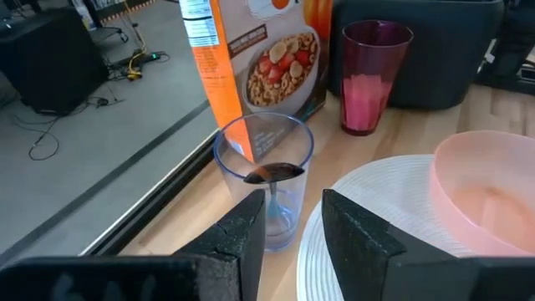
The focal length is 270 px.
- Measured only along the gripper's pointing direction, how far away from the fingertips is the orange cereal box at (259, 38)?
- 26.0 centimetres ahead.
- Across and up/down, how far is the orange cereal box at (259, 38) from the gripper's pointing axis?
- It's 2.4 centimetres left and 7.4 centimetres up in the gripper's frame.
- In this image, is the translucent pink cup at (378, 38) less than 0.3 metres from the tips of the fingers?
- No
